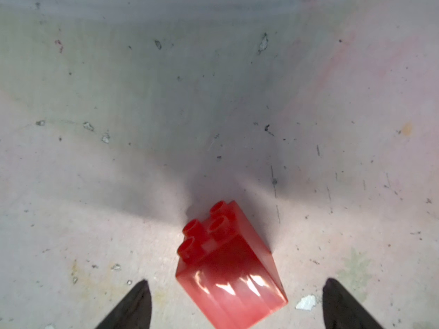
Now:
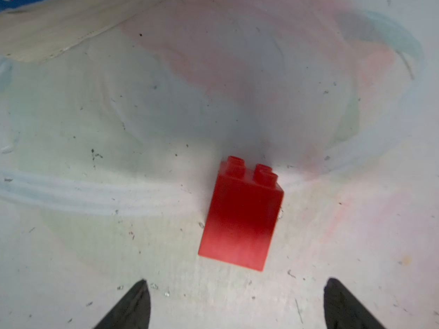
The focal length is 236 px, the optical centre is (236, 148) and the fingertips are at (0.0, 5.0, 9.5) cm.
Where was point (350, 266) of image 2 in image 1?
[340, 129]
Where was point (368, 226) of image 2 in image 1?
[369, 78]
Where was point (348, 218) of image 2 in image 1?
[346, 62]
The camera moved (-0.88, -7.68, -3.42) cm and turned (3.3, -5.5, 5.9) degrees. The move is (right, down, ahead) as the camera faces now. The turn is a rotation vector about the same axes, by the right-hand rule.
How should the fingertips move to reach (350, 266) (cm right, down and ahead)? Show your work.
In image 1: (340, 129)
Lens distortion: small
With the camera's turn undone = (340, 129) rotated by (-3.3, 5.5, -5.9) degrees = (366, 130)
Disparity in y = 130 − 266 = -136 px
Pixels from centre = 130 − 148 = -18 px
Depth = (focal length × move down − pixels from centre × move ahead) / disparity = (236 × (-7.68) − (-18) × (-3.42)) / (-136) = (-1812.48 − 61.56) / (-136) = -1874.04 / (-136) = 13.8 cm
Right of the camera ≈ 6.7 cm
Down from the camera ≈ 6.4 cm
From the fingertips = (right, down, depth) − fingertips = (6.7, 6.4, 13.8) − (0.0, 5.0, 9.5) = (6.7, 1.4, 4.3) cm
Would the fingertips close on that exact spot? no
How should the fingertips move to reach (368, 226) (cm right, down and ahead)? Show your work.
In image 1: (369, 78)
Lens distortion: small
With the camera's turn undone = (369, 78) rotated by (-3.3, 5.5, -5.9) degrees = (390, 74)
Disparity in y = 74 − 226 = -152 px
Pixels from centre = 74 − 148 = -74 px
Depth = (focal length × move down − pixels from centre × move ahead) / disparity = (236 × (-7.68) − (-74) × (-3.42)) / (-152) = (-1812.48 − 253.08) / (-152) = -2065.56 / (-152) = 13.6 cm
Right of the camera ≈ 7.6 cm
Down from the camera ≈ 4.2 cm
From the fingertips = (right, down, depth) − fingertips = (7.6, 4.2, 13.6) − (0.0, 5.0, 9.5) = (7.6, -0.8, 4.1) cm
Would the fingertips close on that exact spot? no
